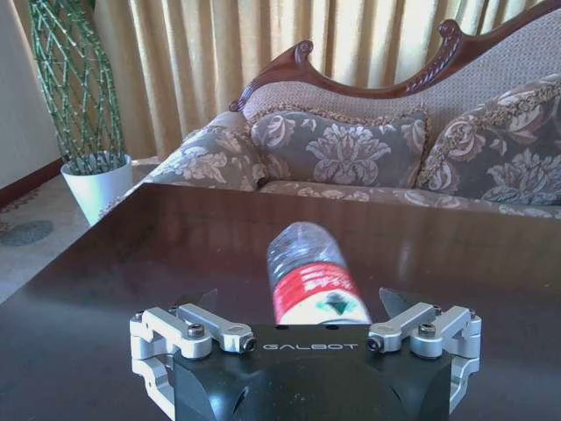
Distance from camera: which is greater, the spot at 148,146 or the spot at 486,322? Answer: The spot at 148,146
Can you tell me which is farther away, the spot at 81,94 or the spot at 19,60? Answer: The spot at 19,60
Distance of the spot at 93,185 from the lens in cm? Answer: 166 cm
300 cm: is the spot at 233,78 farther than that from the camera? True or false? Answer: False
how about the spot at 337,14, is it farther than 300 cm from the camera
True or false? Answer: False
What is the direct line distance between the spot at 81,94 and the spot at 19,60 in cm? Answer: 95 cm
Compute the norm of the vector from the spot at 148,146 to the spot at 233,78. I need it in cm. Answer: 79 cm
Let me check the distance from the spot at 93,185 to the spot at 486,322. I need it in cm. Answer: 176 cm
